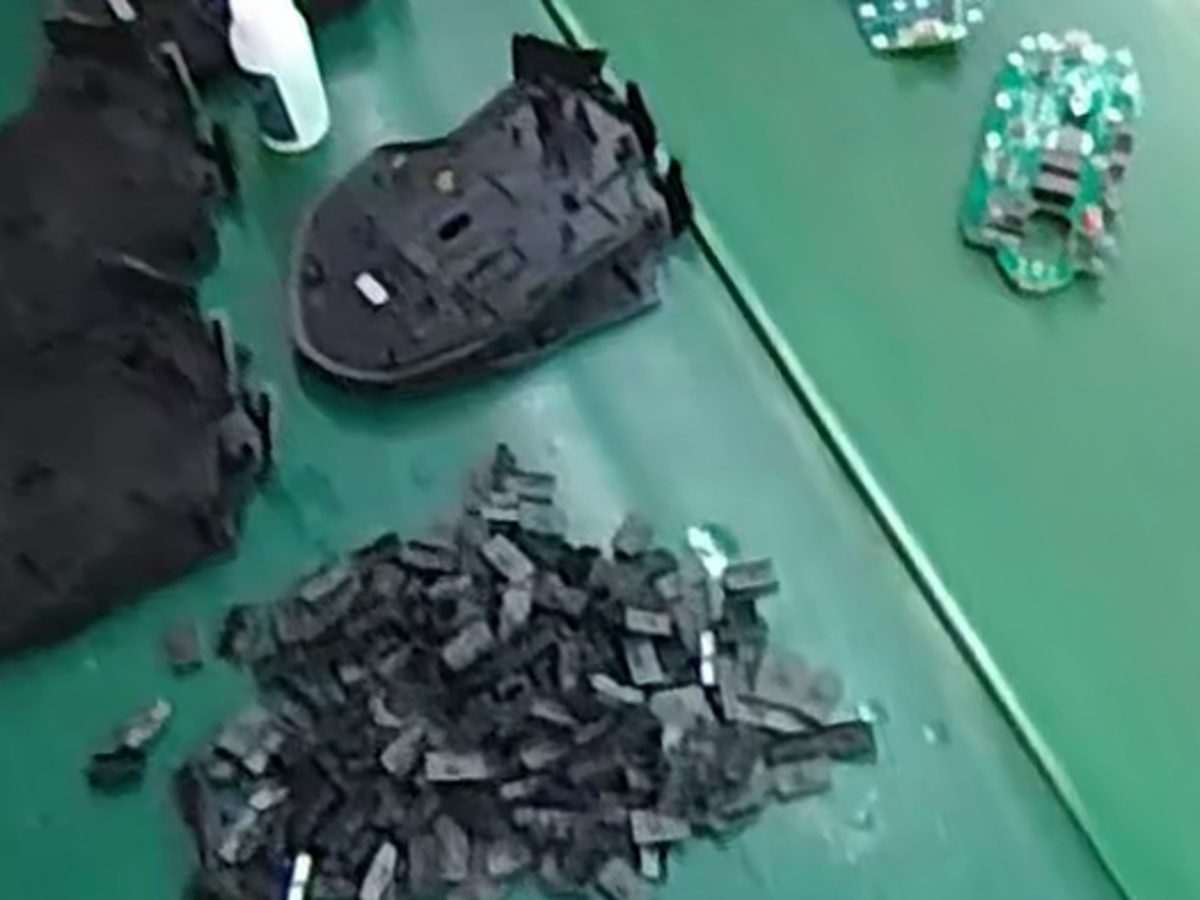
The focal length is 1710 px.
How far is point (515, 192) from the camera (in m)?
0.473
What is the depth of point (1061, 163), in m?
0.521
